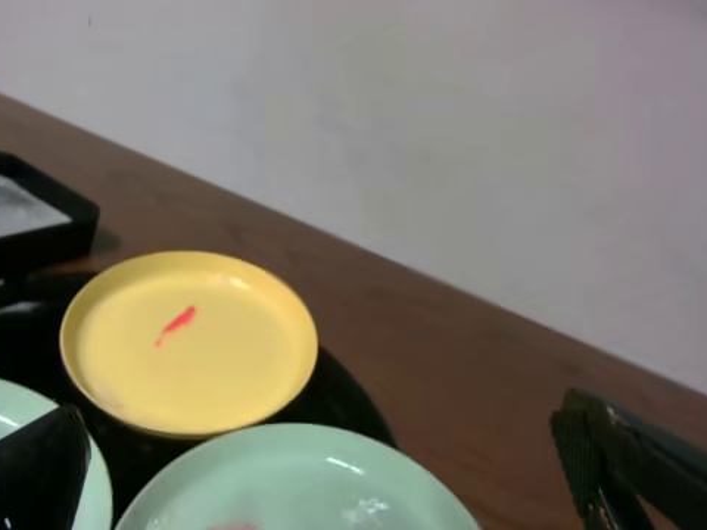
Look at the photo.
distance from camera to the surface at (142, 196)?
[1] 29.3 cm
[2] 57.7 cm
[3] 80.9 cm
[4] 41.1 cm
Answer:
[2]
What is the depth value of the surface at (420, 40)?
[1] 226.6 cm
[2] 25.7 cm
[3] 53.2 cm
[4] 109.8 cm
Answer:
[3]
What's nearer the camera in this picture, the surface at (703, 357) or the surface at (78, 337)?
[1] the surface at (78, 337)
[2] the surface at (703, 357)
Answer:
[1]
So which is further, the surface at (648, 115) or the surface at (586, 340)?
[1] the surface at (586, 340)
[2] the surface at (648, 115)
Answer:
[1]
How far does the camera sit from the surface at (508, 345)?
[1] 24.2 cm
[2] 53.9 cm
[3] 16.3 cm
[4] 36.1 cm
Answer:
[2]
